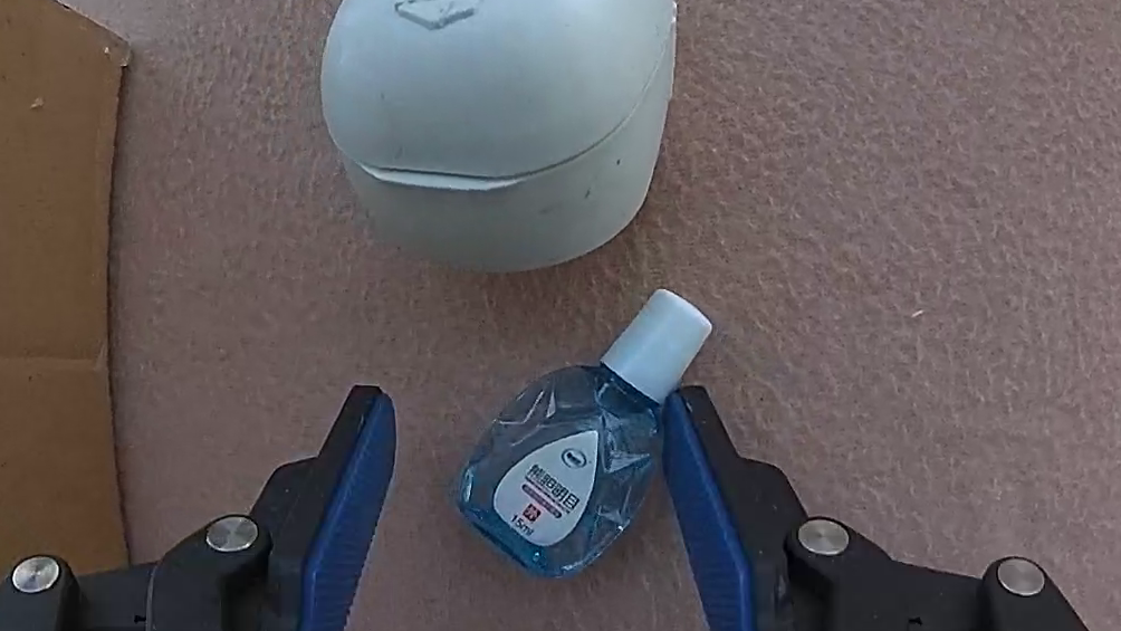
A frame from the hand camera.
### More than 10 mm wide: is that true of the small blue eye-drop bottle?
Yes.

### Can you estimate how long the small blue eye-drop bottle is (millimetres)?
53

